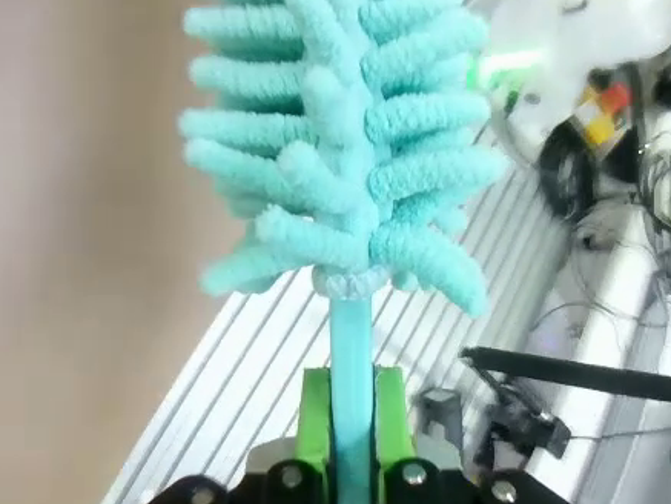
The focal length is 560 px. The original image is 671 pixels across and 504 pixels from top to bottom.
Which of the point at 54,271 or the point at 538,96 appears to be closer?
the point at 54,271

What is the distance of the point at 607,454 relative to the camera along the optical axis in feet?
2.546

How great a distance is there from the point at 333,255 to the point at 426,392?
60.3 centimetres

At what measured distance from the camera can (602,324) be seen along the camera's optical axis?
0.760 metres

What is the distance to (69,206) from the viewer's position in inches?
11.47

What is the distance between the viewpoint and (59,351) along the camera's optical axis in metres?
0.290

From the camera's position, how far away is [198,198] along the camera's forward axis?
0.340 m

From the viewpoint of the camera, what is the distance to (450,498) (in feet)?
0.328

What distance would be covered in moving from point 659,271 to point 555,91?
416 mm

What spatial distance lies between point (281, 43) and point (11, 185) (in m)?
0.226

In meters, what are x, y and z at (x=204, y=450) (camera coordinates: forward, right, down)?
(0.503, -0.126, 0.190)

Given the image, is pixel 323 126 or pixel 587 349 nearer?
pixel 323 126

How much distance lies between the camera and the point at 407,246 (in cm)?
11.4

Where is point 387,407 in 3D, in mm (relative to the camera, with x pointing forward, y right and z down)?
(124, 12, 36)

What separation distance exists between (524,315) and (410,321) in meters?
0.229

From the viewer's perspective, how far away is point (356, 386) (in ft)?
0.399

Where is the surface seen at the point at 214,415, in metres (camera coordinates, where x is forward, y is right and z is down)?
(0.509, -0.116, 0.156)

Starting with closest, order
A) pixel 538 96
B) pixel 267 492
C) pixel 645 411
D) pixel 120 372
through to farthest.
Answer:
1. pixel 267 492
2. pixel 120 372
3. pixel 538 96
4. pixel 645 411

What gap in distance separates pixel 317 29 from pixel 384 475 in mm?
91

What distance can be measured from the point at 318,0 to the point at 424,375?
617mm

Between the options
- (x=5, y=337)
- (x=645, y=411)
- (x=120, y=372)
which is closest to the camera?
(x=5, y=337)

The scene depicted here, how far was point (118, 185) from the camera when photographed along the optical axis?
308mm
